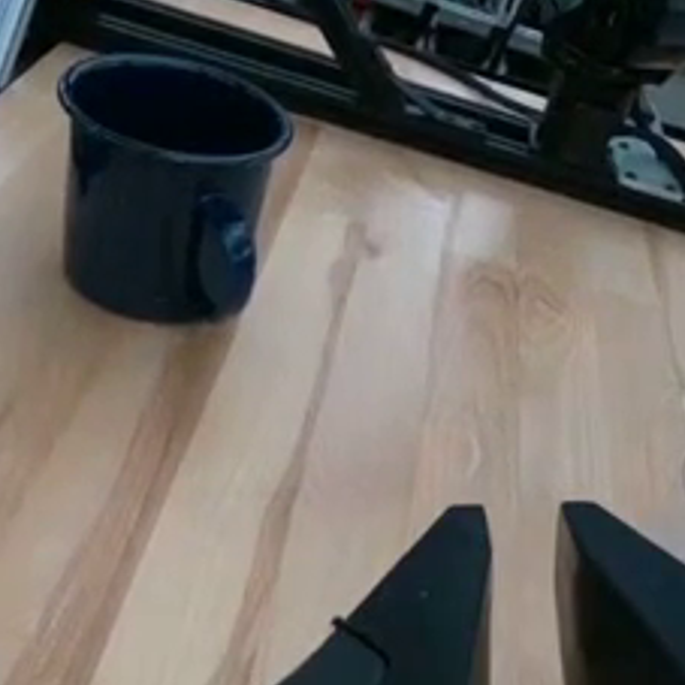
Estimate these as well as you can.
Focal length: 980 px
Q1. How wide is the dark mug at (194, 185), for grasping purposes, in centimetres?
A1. Roughly 8 cm.

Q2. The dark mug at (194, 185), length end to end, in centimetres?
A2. Roughly 13 cm.

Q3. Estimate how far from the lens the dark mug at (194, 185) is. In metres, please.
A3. Roughly 0.40 m.

